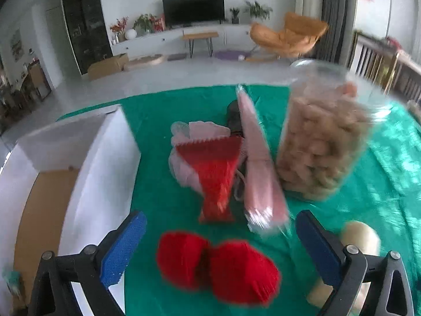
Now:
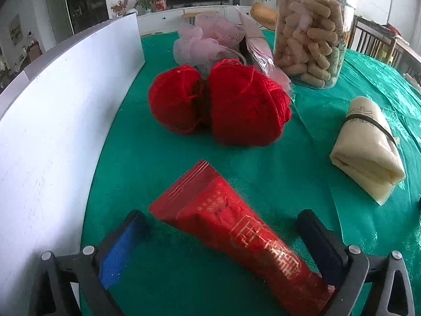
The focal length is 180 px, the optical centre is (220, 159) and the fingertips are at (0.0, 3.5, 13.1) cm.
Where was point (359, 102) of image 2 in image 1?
[352, 235]
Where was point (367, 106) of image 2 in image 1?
[360, 240]
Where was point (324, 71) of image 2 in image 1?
[328, 190]
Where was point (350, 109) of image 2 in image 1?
[343, 240]
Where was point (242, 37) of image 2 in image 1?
[243, 159]
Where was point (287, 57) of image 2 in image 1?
[292, 174]
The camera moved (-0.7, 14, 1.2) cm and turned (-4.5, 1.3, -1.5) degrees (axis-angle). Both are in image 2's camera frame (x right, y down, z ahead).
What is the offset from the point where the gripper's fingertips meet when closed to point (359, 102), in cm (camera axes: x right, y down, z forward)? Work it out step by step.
In image 1: (352, 235)
Lens distortion: too large to triangulate
Estimated depth ≈ 14.6 cm
Right of the camera ≈ 15.3 cm
Down from the camera ≈ -6.2 cm
Offset = (right, down, depth) - fingertips = (15.3, -6.2, 14.6) - (0.0, 3.5, 13.1) = (15.3, -9.7, 1.5) cm
If I closed now, would that point be between the fingertips? no
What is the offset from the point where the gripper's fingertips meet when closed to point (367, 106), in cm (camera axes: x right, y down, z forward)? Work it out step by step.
In image 1: (360, 240)
Lens distortion: too large to triangulate
Estimated depth ≈ 13.7 cm
Right of the camera ≈ 15.7 cm
Down from the camera ≈ -5.7 cm
Offset = (right, down, depth) - fingertips = (15.7, -5.7, 13.7) - (0.0, 3.5, 13.1) = (15.7, -9.2, 0.6) cm
If I closed now, would that point be between the fingertips? no
